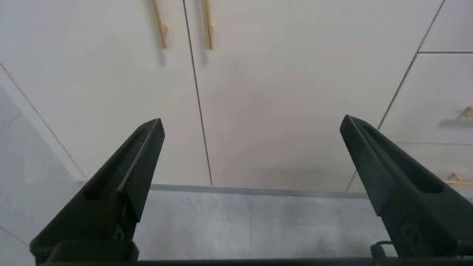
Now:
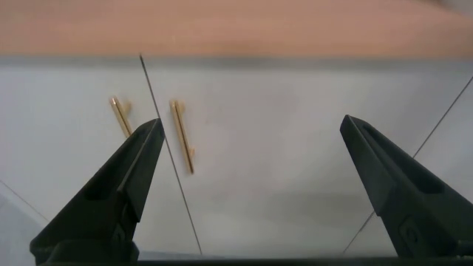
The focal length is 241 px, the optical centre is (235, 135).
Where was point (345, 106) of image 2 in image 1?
out of view
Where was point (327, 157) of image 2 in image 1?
[343, 22]
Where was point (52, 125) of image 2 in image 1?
out of view
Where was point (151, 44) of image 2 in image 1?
out of view
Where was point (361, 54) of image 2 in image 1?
out of view
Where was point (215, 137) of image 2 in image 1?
out of view
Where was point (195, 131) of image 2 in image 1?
out of view
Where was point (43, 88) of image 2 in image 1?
out of view
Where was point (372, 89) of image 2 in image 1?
out of view
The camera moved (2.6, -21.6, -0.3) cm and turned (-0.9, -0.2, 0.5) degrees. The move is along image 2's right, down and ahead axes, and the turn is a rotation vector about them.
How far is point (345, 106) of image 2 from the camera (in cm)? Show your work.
In image 1: out of view, so can't triangulate
Depth ≈ 29.6 cm
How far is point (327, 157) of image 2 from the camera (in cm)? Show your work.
In image 1: (343, 22)
Lens distortion: small
With the camera's turn undone = (343, 22) rotated by (0.9, 0.2, -0.5) degrees = (344, 16)
Parallax in y = 16 − 157 = -141 px
Pixels from centre = 16 − 135 = -119 px
Depth = (focal length × move down − pixels from centre × move ahead) ÷ parallax = (241 × (-21.6) − (-119) × (-0.3)) ÷ (-141) = (-5205.6 − 35.7) ÷ (-141) = -5241.3 ÷ (-141) = 37.2 cm
